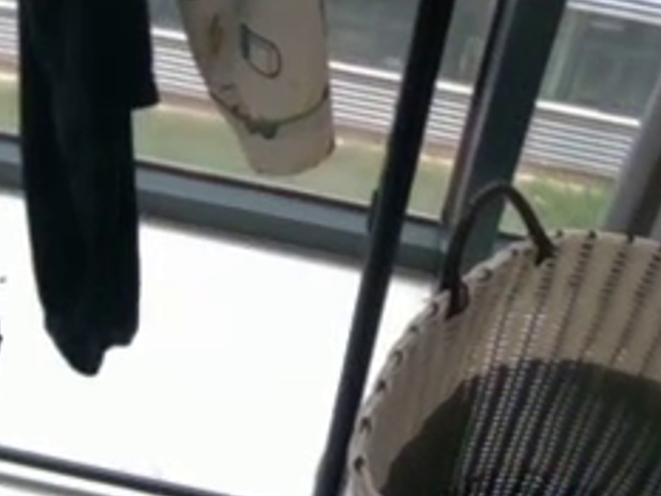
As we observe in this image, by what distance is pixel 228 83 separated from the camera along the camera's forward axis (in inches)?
23.64

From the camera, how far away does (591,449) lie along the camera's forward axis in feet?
3.19

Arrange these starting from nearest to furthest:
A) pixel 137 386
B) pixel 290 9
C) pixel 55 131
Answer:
pixel 290 9
pixel 55 131
pixel 137 386

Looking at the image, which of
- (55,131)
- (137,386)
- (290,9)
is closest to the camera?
(290,9)

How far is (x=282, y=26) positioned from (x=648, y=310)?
1.695ft

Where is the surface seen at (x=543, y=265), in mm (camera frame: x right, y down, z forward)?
(193, 18, 855)

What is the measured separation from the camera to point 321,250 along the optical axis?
5.248ft

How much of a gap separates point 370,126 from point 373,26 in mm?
169

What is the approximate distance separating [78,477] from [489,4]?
0.91 meters

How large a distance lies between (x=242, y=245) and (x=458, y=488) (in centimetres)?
74.5

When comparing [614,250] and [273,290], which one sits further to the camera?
[273,290]

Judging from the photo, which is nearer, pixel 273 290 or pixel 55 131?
pixel 55 131

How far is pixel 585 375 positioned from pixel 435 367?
0.23 meters

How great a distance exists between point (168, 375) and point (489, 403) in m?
0.54

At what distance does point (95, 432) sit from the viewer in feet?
3.87

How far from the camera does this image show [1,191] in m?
1.60

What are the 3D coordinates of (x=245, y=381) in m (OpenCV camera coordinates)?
(-0.122, 0.193, 1.306)

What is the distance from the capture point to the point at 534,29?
129.4 cm

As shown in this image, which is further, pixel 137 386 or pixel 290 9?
pixel 137 386

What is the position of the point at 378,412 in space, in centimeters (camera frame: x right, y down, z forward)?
(3.4, 11.8, 65.4)

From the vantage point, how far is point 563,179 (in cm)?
154.3

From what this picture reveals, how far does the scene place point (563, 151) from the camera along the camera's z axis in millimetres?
1513

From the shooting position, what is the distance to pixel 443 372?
805 millimetres
